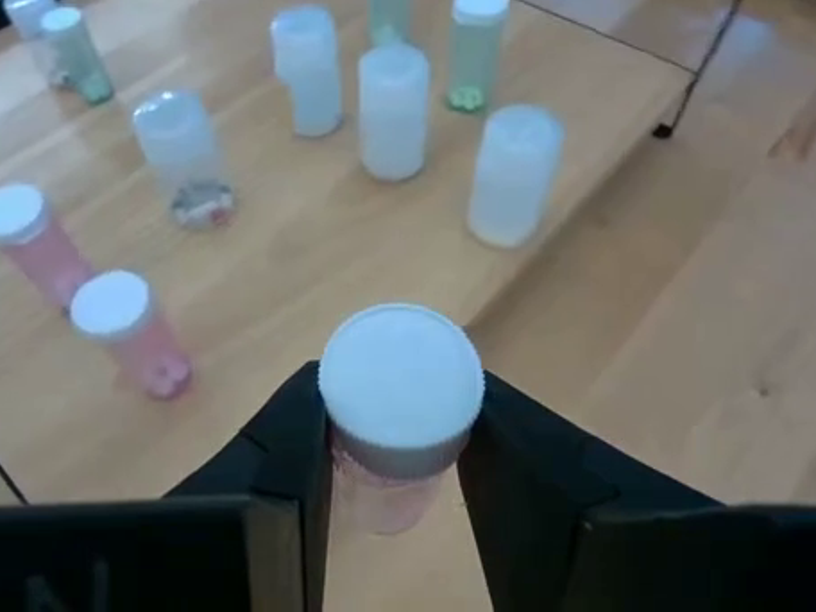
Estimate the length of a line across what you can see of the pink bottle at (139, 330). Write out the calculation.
Physical size ≈ 2.4 cm
Opposite edges: (115, 357), (160, 309)
Size in the image = √((160 − 115)² + (357 − 309)²) = 66 px
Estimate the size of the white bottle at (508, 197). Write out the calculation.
Physical size ≈ 6.8 cm
Opposite edges: (497, 246), (531, 107)
Size in the image = √((531 − 497)² + (246 − 107)²) = 143 px
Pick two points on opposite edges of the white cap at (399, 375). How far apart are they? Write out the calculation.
Physical size ≈ 2.9 cm
Opposite edges: (374, 308), (436, 472)
Size in the image = √((436 − 374)² + (472 − 308)²) = 175 px
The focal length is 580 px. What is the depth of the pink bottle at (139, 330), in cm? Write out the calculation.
Depth = focal length × physical size ÷ size in the image = 580 × 2.4 ÷ 66 = 21.1 cm
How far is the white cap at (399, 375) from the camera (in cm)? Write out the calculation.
Depth = focal length × physical size ÷ size in the image = 580 × 2.9 ÷ 175 = 9.6 cm
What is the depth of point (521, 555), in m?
0.07
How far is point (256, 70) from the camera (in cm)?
43.5
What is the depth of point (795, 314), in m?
0.30
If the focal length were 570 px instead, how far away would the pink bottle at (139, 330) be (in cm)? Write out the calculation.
Depth = focal length × physical size ÷ size in the image = 570 × 2.4 ÷ 66 = 20.7 cm
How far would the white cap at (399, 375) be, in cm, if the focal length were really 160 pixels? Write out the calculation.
Depth = focal length × physical size ÷ size in the image = 160 × 2.9 ÷ 175 = 2.7 cm
